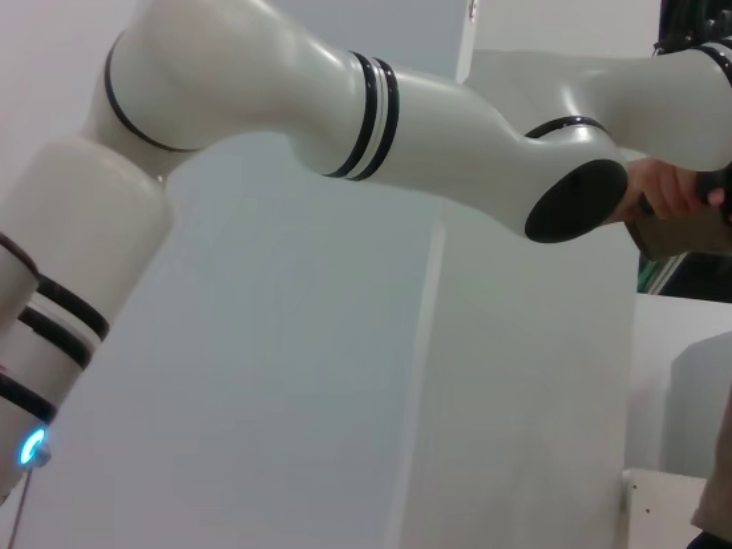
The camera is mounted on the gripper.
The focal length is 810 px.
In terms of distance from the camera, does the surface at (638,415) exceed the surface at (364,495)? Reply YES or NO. YES
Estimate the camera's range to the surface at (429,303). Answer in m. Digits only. 0.87
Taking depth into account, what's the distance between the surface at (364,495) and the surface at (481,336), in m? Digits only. 1.00
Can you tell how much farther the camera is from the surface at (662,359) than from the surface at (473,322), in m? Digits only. 1.76
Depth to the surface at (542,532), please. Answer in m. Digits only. 1.67
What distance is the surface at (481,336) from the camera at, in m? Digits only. 1.77
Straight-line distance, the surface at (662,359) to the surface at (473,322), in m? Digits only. 2.06
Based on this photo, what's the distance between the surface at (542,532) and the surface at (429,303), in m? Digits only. 0.99
